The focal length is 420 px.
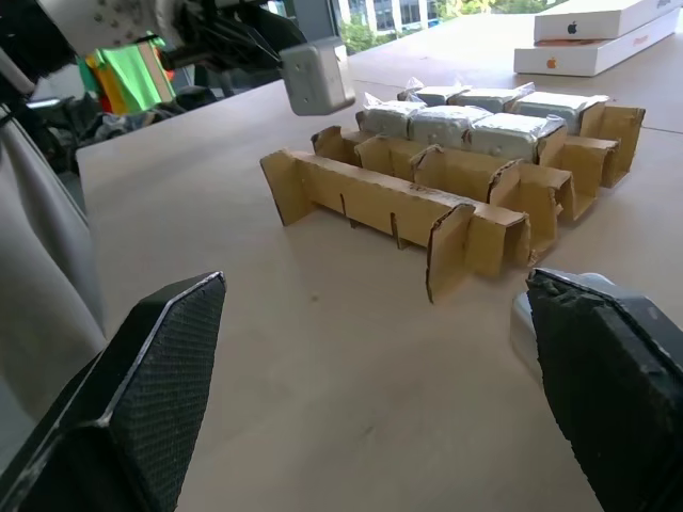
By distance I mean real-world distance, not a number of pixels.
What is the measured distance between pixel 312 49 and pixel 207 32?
0.09 meters

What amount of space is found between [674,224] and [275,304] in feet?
0.69

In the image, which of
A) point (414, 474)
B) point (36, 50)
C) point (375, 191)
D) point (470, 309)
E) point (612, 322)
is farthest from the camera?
point (36, 50)

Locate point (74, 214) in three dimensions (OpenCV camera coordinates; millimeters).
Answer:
(-501, -77, 802)

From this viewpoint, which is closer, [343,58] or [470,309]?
[470,309]

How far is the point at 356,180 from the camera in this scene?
0.829 ft

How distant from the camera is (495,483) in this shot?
12.5cm

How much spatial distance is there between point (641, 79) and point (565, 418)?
0.42 m

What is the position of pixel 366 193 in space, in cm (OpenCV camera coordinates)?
(1.9, -3.7, 25.1)

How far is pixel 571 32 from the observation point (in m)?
0.42

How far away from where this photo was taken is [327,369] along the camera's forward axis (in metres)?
0.18

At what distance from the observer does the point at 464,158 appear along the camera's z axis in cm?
25.0

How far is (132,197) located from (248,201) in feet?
0.45

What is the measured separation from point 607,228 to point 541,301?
0.16 m

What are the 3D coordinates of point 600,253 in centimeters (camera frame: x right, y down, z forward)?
(13.1, -0.1, 20.6)

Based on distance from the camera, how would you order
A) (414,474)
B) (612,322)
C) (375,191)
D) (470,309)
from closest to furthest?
(612,322) < (414,474) < (470,309) < (375,191)

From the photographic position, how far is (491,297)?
199 millimetres

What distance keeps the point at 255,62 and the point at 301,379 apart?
207mm

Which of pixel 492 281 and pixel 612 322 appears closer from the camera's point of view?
pixel 612 322

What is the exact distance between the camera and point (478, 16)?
0.80m

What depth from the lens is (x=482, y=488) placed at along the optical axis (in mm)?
125

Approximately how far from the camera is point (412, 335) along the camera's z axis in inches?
7.46
